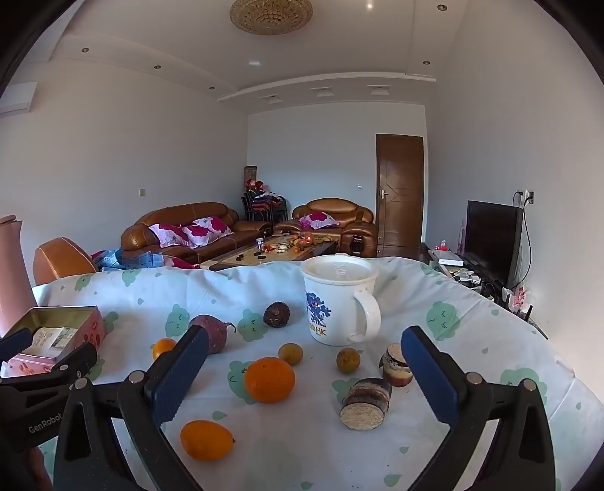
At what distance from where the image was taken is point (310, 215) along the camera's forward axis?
3.63 meters

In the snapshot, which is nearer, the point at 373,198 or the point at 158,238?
the point at 158,238

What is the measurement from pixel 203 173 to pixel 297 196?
1.83 meters

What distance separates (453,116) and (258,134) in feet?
12.22

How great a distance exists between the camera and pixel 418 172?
144.19 inches

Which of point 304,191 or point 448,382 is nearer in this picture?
point 448,382

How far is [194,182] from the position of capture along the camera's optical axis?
126.15 inches

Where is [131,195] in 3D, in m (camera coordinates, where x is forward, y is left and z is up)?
(2.174, 2.121, 0.784)

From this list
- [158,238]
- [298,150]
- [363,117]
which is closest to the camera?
[158,238]

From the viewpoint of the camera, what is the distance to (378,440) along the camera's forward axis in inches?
5.64

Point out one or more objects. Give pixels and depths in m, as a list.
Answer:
- mug (342, 302): 0.257 m

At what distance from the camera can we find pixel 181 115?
2650 mm

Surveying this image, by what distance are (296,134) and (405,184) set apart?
7.482 feet

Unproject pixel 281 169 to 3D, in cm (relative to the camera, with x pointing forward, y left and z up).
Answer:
(434.0, 46.3, 179.9)

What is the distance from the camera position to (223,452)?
0.12 metres

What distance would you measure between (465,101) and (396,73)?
57.59 inches

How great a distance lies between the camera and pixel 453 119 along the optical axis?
2.00 meters

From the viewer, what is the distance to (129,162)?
204.7 cm
